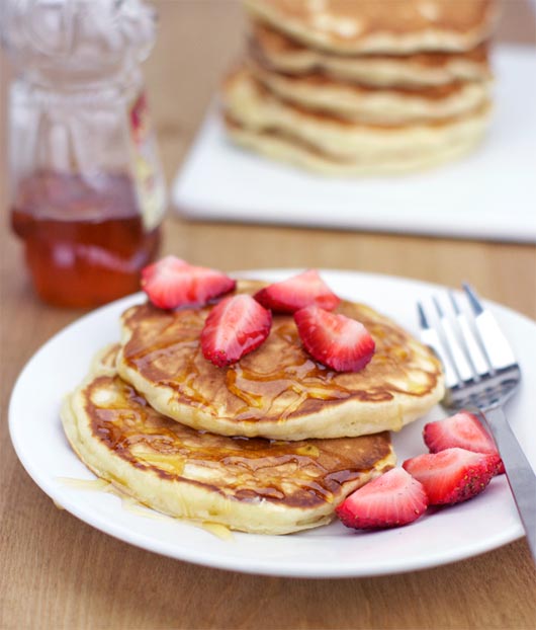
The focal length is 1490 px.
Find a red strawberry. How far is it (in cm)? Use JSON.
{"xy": [453, 474], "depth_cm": 50.4}
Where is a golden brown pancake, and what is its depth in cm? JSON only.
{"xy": [213, 461], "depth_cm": 50.8}
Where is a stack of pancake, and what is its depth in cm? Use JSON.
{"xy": [244, 420], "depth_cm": 51.3}
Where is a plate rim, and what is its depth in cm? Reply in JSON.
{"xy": [243, 563], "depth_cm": 46.6}
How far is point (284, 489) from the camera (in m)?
0.50
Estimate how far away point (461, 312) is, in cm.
62.5
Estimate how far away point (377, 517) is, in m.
0.49
